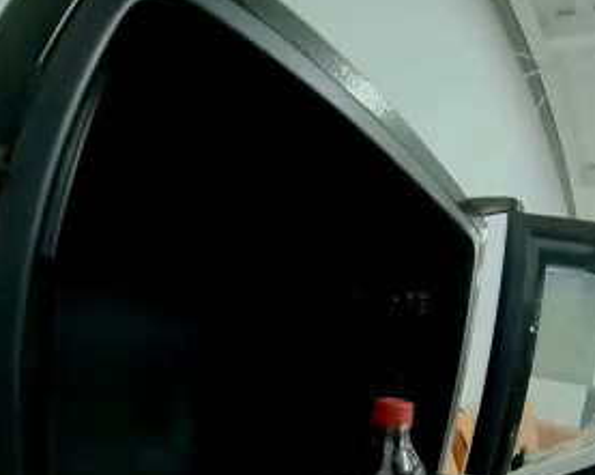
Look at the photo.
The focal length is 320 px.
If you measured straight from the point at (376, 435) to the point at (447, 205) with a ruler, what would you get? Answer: Approx. 19.2 cm
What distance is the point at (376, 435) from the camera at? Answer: Approx. 19.6 cm
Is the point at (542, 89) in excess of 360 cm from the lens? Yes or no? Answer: No
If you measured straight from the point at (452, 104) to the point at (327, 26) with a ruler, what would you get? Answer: Approx. 60.8 cm
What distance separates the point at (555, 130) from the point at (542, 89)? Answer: Approx. 52.2 cm
